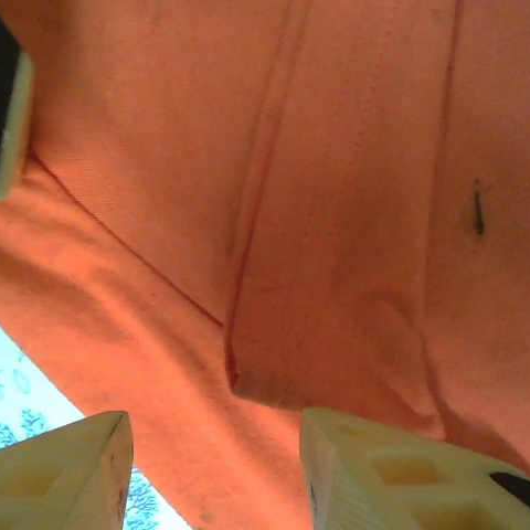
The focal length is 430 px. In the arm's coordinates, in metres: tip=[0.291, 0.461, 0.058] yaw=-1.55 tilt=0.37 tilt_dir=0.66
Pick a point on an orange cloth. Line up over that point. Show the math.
Orange cloth: at (311, 187)
Where the gripper would land: (240, 369)
Offset right in the picture ~ 0.020 m
Offset up in the picture ~ 0.052 m
Picture right, in the arm's axes = (cos(yaw), sin(yaw)) = (cos(-1.55), sin(-1.55)) = (0.021, -1.000)
Picture up, in the arm's axes = (-sin(yaw), cos(yaw)) = (1.000, 0.021)
Move = offset right * picture right + offset up * picture up = 0.020 * (0.021, -1.000) + 0.052 * (1.000, 0.021) = (0.052, -0.019) m
Target = tip + move = (0.291, 0.461) + (0.052, -0.019) = (0.343, 0.442) m
Length of the move = sqrt(0.052**2 + (-0.019)**2) = 0.055 m
Lined up already (within 0.02 m)? 0.055 >= 0.02, so no
